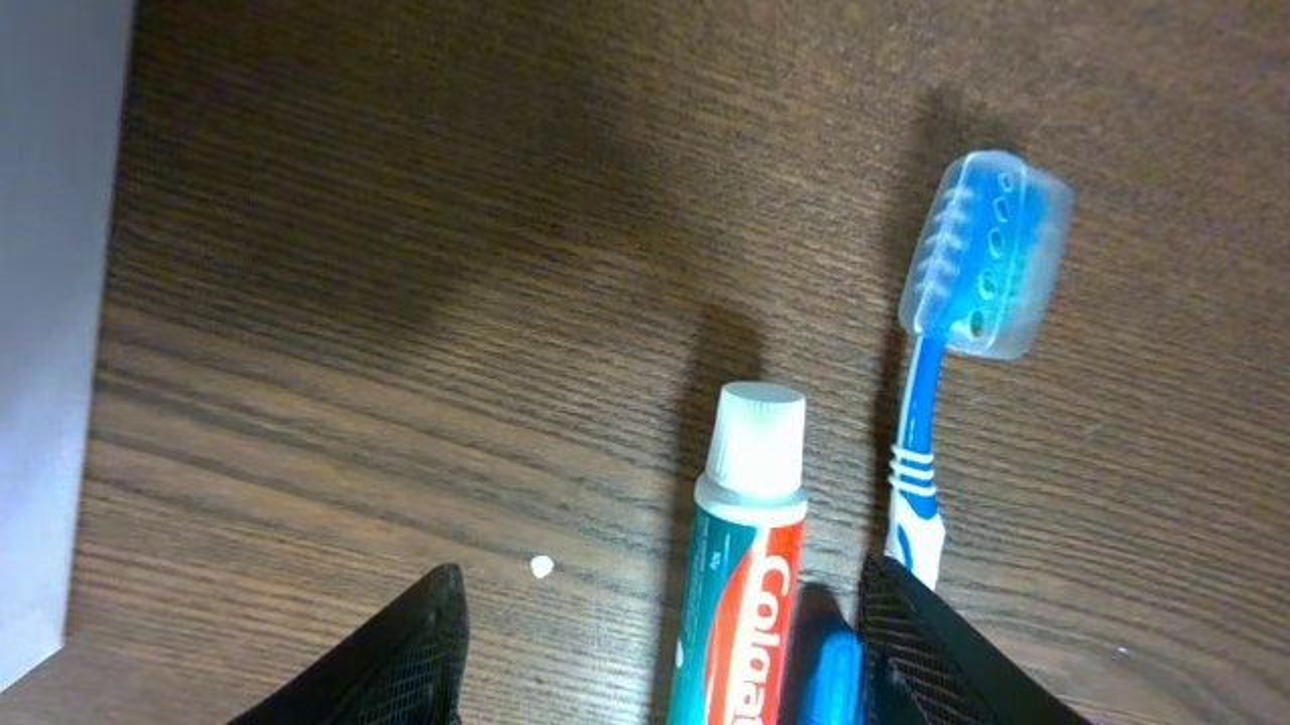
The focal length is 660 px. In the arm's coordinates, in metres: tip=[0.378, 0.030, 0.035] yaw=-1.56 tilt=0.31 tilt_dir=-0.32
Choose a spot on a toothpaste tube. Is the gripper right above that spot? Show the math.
Toothpaste tube: at (750, 496)
Going straight down, the gripper lands at: (617, 493)
Offset right in the picture: about 0.024 m
Offset up in the picture: about 0.006 m
Picture right, in the arm's axes = (cos(yaw), sin(yaw)) = (cos(-1.56), sin(-1.56)) = (0.011, -1.000)
Picture up, in the arm's axes = (-sin(yaw), cos(yaw)) = (1.000, 0.011)
Move = offset right * picture right + offset up * picture up = 0.024 * (0.011, -1.000) + 0.006 * (1.000, 0.011) = (0.006, -0.024) m
New position = tip + move = (0.378, 0.030) + (0.006, -0.024) = (0.384, 0.006) m
Distance to move = sqrt(0.006^2 + (-0.024)^2) = 0.025 m
Lined up (within 0.02 m)? 0.025 >= 0.02, so no
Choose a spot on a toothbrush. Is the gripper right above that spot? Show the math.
Toothbrush: at (992, 240)
Going straight down, the gripper lands at: (617, 493)
Offset right in the picture: about 0.069 m
Offset up in the picture: about 0.053 m
Picture right, in the arm's axes = (cos(yaw), sin(yaw)) = (cos(-1.56), sin(-1.56)) = (0.011, -1.000)
Picture up, in the arm's axes = (-sin(yaw), cos(yaw)) = (1.000, 0.011)
Move = offset right * picture right + offset up * picture up = 0.069 * (0.011, -1.000) + 0.053 * (1.000, 0.011) = (0.054, -0.068) m
New position = tip + move = (0.378, 0.030) + (0.054, -0.068) = (0.432, -0.038) m
Distance to move = sqrt(0.054^2 + (-0.068)^2) = 0.087 m
Lined up (within 0.02 m)? 0.087 >= 0.02, so no
